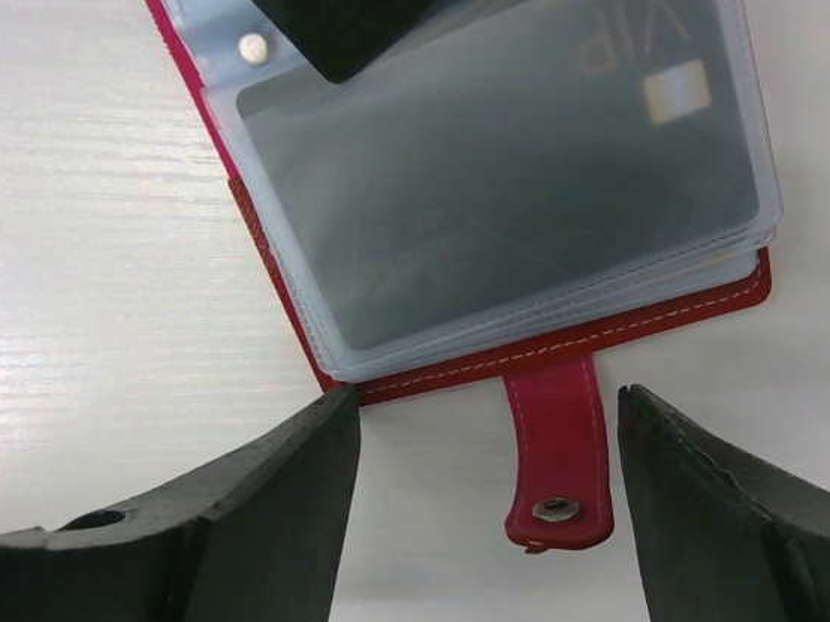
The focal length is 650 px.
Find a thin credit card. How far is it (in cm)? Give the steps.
Pixel: (525, 160)
Opposite edges: (285, 215), (730, 75)
Apparent size = √((730 − 285)² + (215 − 75)²) = 467 px
True size ≈ 8.5 cm
Depth = focal length × true size ÷ apparent size = 650 × 8.5 ÷ 467 = 11.8 cm
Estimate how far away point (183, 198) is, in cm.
13.3
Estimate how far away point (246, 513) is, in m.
0.081
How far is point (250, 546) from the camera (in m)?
0.082
